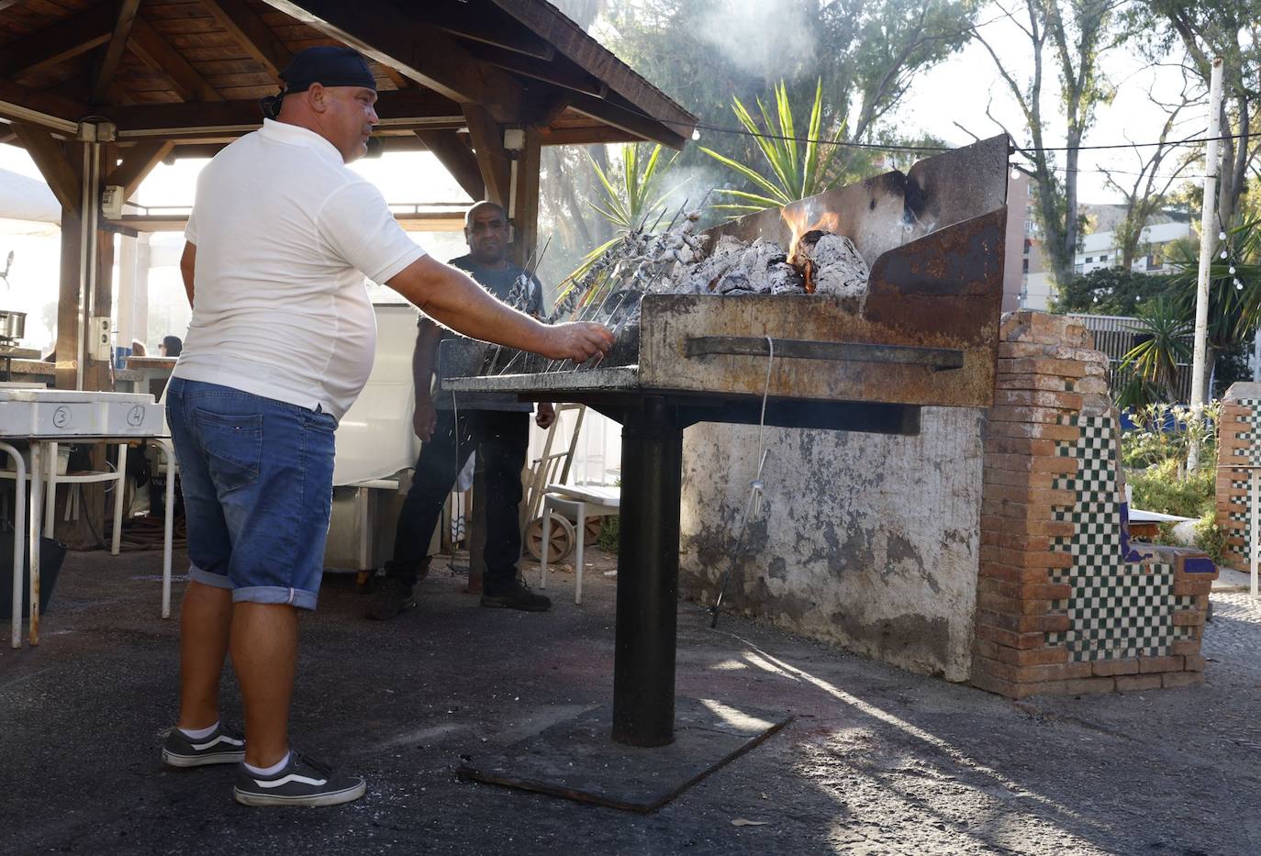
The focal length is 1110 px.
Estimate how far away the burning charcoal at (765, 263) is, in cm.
391.2
